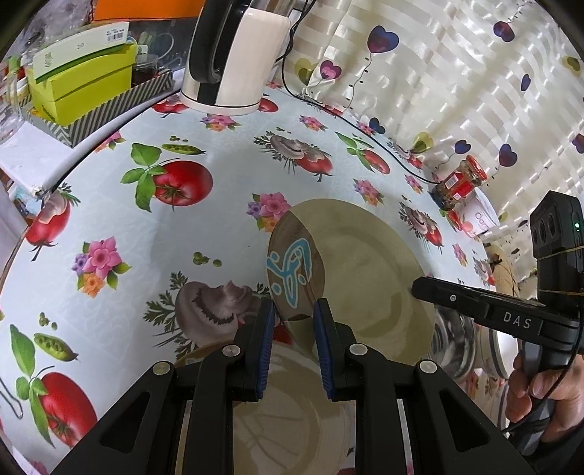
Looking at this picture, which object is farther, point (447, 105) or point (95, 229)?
point (447, 105)

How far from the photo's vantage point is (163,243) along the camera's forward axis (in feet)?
0.590

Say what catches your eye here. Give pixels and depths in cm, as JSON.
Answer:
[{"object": "desk", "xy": [226, 205], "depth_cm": 22.5}]

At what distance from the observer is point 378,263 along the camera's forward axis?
185 millimetres

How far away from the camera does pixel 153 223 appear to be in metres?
0.185

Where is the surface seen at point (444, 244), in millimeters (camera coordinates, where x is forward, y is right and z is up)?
(361, 280, -10)

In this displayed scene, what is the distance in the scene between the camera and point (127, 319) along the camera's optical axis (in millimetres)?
136

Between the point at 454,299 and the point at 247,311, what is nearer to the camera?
the point at 454,299

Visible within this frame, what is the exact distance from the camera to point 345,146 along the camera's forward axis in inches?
15.49

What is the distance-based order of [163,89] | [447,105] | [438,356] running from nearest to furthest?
1. [438,356]
2. [163,89]
3. [447,105]

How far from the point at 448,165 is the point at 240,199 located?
1.756 ft

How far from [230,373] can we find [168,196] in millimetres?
192

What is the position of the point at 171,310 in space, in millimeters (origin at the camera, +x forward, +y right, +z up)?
(155, -93, -56)

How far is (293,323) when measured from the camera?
0.381 ft

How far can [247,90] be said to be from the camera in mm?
296

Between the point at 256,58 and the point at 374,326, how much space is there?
35.1 cm

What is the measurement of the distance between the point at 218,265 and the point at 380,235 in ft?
0.475

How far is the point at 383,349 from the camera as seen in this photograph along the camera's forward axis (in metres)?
0.137
